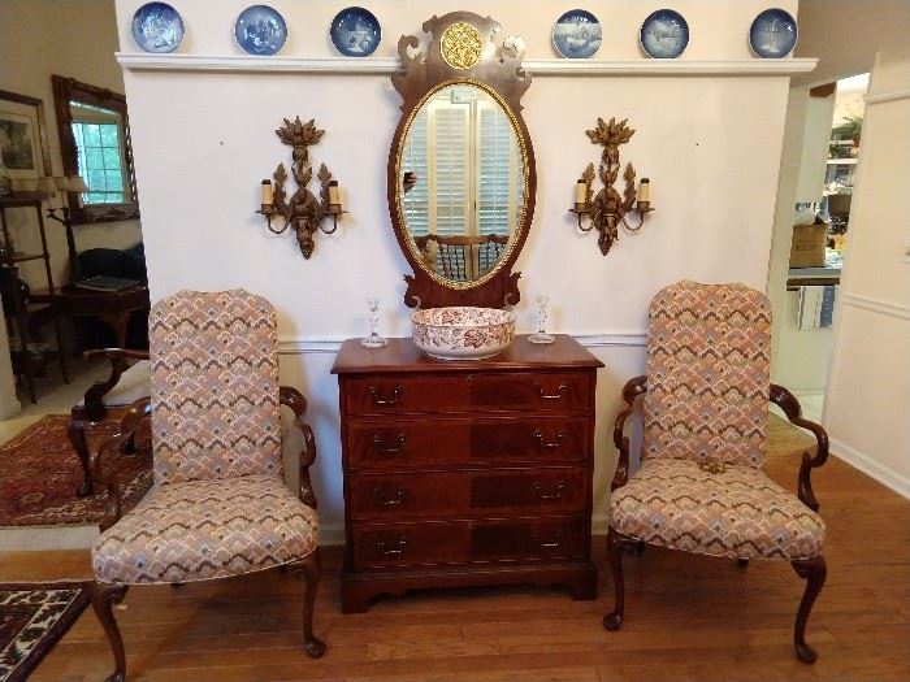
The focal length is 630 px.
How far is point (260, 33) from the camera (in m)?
2.236
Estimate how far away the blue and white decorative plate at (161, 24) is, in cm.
219.9
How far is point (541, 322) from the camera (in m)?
2.480
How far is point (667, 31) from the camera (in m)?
2.330
